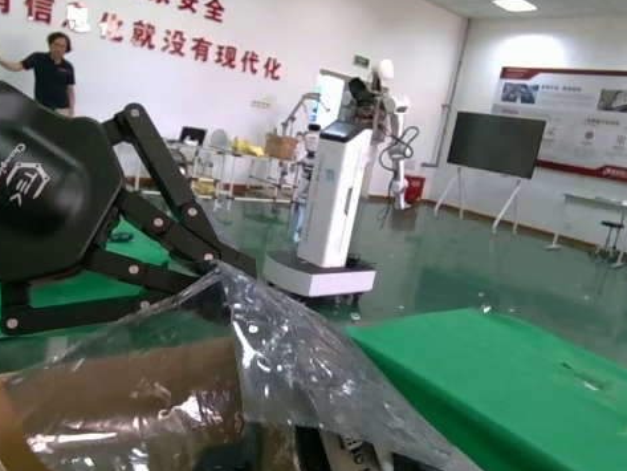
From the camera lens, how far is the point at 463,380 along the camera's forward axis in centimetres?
106.4

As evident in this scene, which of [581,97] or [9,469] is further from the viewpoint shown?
[581,97]

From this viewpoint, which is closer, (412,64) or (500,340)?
(500,340)

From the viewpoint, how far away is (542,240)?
6927mm

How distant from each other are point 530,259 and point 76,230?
6.17 m

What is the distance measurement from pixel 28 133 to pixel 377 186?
290.60 inches

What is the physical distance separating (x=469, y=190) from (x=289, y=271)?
5005 mm

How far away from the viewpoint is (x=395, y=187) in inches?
134.27

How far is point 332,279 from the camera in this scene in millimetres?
3253

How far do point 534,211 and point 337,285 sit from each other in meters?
4.75

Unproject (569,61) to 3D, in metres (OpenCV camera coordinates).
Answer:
(3.357, -2.279, 6.887)

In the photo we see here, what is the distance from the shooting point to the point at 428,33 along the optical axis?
7.62 meters

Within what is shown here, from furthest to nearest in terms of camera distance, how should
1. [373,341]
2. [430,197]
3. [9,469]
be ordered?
[430,197] > [373,341] > [9,469]

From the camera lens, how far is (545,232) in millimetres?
6978

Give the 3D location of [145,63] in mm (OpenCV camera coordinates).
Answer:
(-1874, -1917, 5752)

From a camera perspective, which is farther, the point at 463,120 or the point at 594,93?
the point at 463,120

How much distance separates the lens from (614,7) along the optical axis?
647.0 centimetres

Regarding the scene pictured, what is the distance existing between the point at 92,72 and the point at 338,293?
393.5cm

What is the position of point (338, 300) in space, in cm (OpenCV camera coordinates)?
(16.7, 43.5, 347.8)

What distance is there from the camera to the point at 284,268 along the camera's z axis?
10.591 ft

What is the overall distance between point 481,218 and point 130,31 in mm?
5164

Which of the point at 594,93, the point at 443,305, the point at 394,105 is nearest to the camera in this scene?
the point at 394,105

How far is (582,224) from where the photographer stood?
6.60 metres
